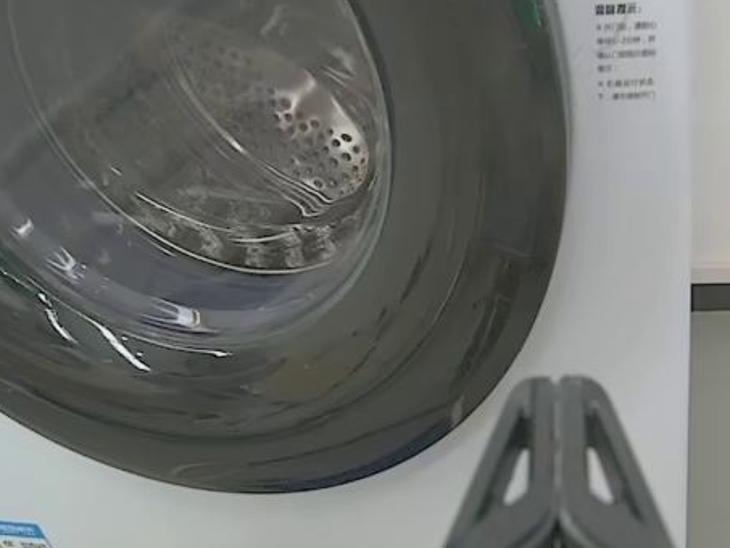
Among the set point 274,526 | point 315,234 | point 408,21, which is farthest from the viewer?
point 274,526

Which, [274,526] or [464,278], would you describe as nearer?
[464,278]

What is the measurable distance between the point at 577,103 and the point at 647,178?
0.053m

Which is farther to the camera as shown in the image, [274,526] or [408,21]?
[274,526]

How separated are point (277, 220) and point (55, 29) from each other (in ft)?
0.543

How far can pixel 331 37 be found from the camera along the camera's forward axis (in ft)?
1.543

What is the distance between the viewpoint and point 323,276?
20.68 inches

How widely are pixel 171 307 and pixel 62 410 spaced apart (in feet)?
0.331

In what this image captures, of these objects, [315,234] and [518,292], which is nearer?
[518,292]

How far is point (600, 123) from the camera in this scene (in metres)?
0.404

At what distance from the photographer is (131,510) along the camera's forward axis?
2.219 feet

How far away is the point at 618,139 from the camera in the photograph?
0.405 meters

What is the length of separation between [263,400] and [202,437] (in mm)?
59

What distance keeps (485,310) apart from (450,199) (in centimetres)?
6.3

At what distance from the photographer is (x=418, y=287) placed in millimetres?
448

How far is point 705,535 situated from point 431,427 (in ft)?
1.355

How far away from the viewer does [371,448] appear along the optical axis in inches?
19.62

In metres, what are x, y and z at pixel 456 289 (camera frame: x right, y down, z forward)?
(0.049, 0.008, 0.433)

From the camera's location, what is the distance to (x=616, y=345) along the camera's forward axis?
0.463 meters

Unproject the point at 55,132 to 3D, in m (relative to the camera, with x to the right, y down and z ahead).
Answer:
(-0.194, -0.088, 0.575)

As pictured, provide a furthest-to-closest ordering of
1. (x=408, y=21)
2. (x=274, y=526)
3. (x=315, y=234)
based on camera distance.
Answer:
1. (x=274, y=526)
2. (x=315, y=234)
3. (x=408, y=21)

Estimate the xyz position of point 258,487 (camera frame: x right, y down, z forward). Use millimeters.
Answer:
(-71, 143, 550)

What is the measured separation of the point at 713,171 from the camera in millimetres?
975
